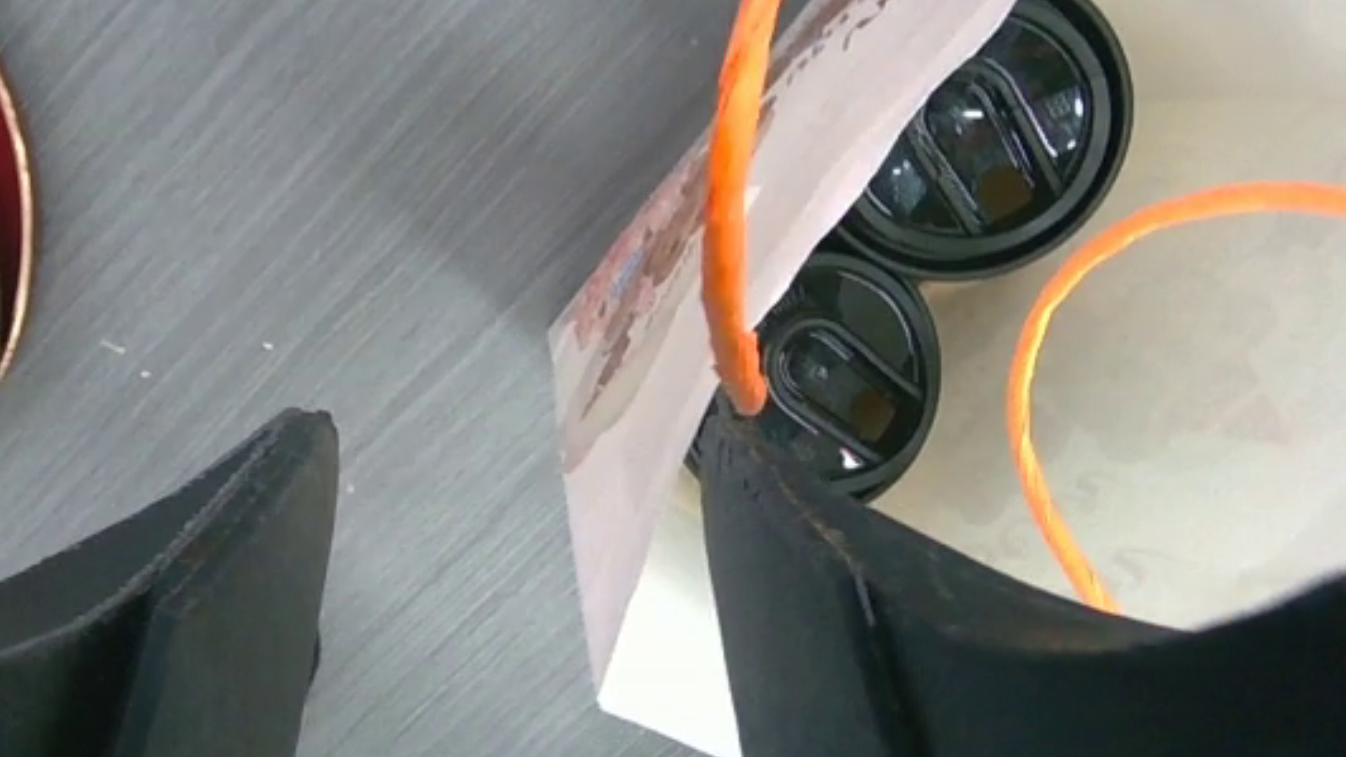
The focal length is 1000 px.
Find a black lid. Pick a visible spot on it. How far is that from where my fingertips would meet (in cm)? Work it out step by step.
Where the fingertips would meet: pixel (516, 428), depth ≈ 14.9 cm
Black lid: pixel (1010, 155), depth ≈ 26.6 cm
Ahead = object depth − fingertip depth = 26.6 − 14.9 = 11.7 cm
Right of the fingertips ≈ 13.1 cm
Down from the fingertips ≈ -5.9 cm
Distance = √(ahead² + right² + down²) = √(11.7² + 13.1² + (-5.9)²) = 18.5 cm
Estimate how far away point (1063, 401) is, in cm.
28.0
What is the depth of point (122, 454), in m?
0.44
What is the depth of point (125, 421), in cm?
43.4
